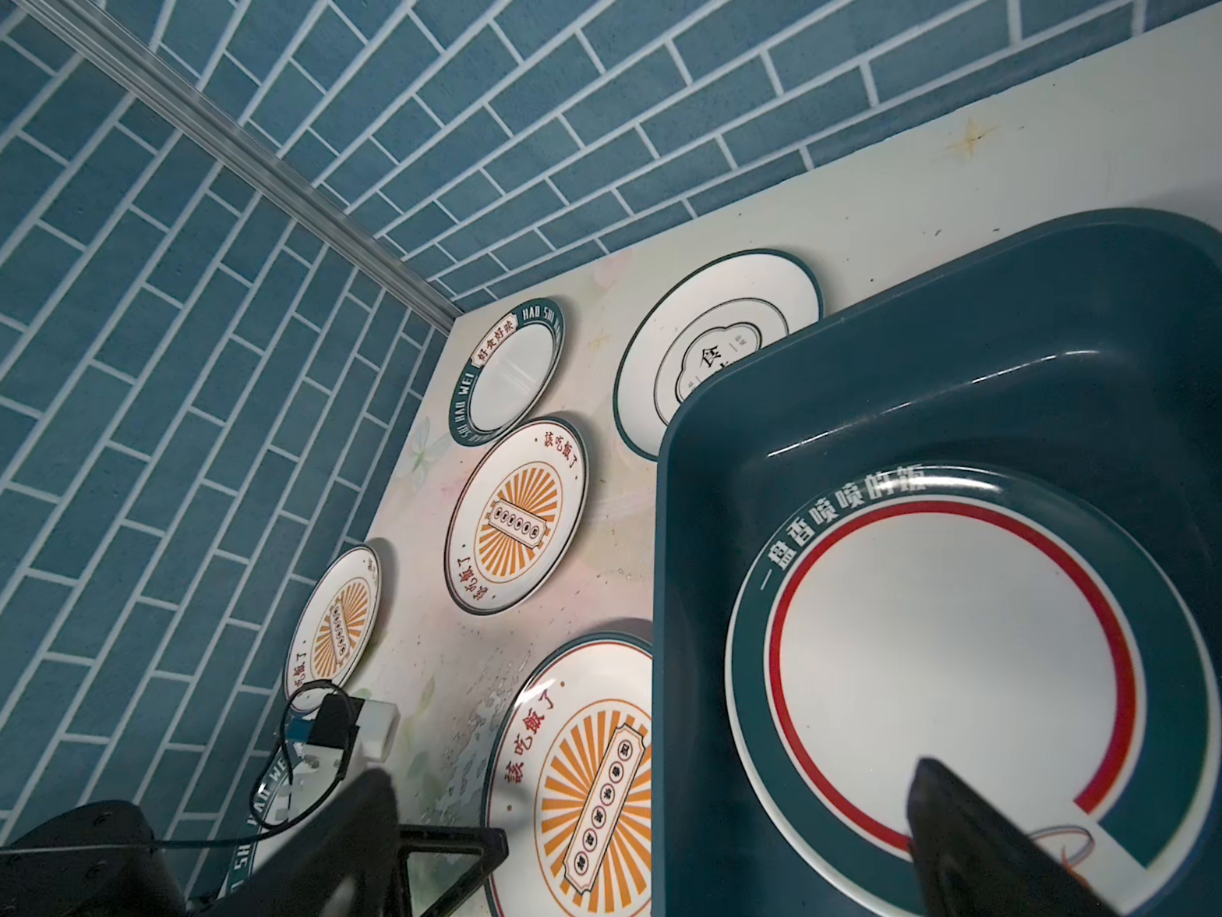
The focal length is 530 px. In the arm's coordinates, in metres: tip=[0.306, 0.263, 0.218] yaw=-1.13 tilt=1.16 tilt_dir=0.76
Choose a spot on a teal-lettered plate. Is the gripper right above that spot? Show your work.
Teal-lettered plate: pixel (959, 621)
Going straight down, the gripper lands at: (909, 831)
Error right in the image ≈ 0.048 m
Error up in the image ≈ 0.068 m
Image right, in the arm's axes = (cos(yaw), sin(yaw)) = (cos(-1.13), sin(-1.13)) = (0.427, -0.904)
Image up, in the arm's axes = (-sin(yaw), cos(yaw)) = (0.904, 0.427)
Move = error right × image right + error up × image up = 0.048 × (0.427, -0.904) + 0.068 × (0.904, 0.427) = (0.082, -0.014) m
Goal = tip + move = (0.306, 0.263) + (0.082, -0.014) = (0.388, 0.249) m
Length of the move = √(0.082² + (-0.014)²) = 0.083 m
Lined up (within 0.02 m)? 0.083 ≥ 0.02, so no
